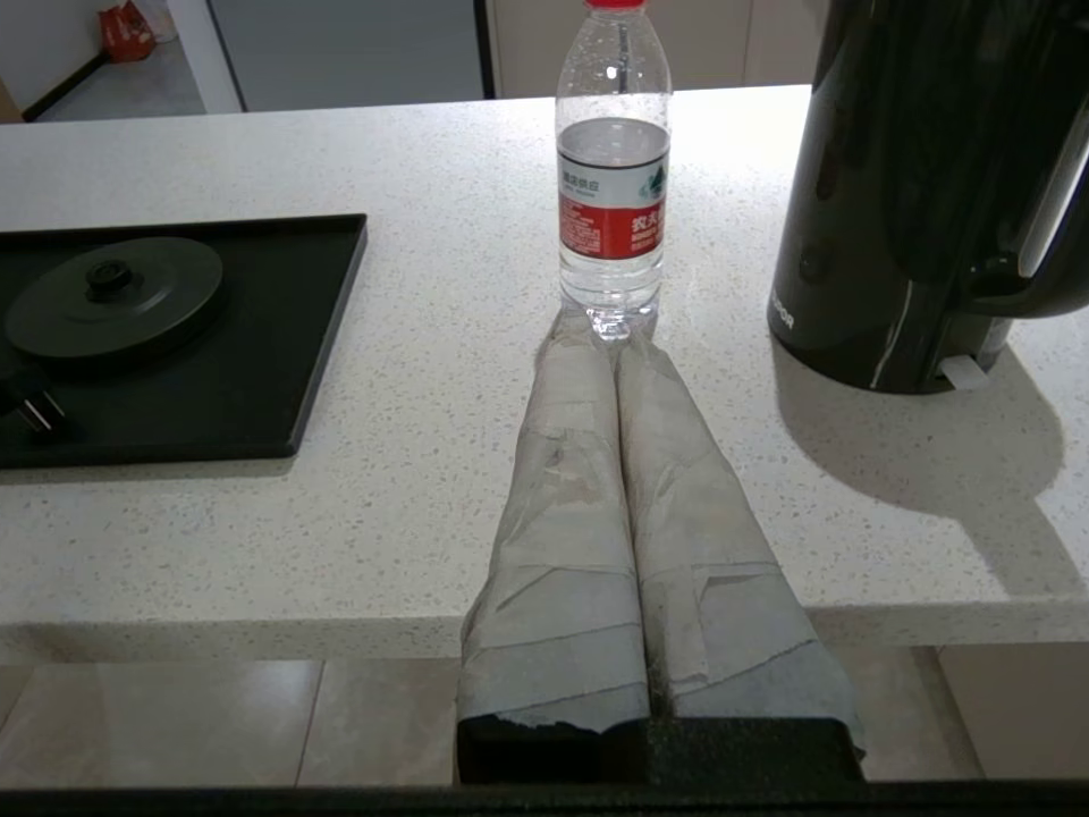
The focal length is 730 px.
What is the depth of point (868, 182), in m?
0.341
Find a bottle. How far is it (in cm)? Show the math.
Pixel: (614, 92)
Edges: (558, 166), (667, 170)
Apparent size = √((667 - 558)² + (170 - 166)²) = 109 px
Real size ≈ 5.8 cm
Distance from the camera = focal length · real size / apparent size = 730 · 5.8 / 109 = 38.8 cm
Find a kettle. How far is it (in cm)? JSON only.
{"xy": [1006, 109], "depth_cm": 29.3}
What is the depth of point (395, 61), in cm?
175.5
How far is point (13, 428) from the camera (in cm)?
41.6
